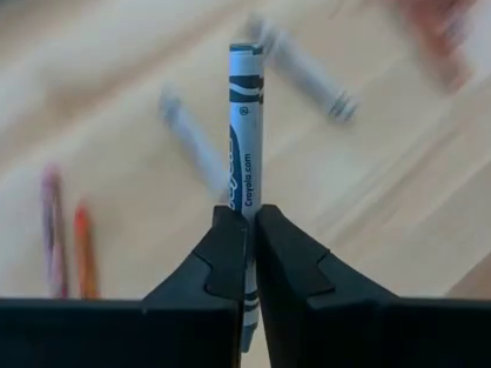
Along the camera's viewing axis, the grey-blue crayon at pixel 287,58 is 253 mm out.
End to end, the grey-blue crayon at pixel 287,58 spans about 93 mm.
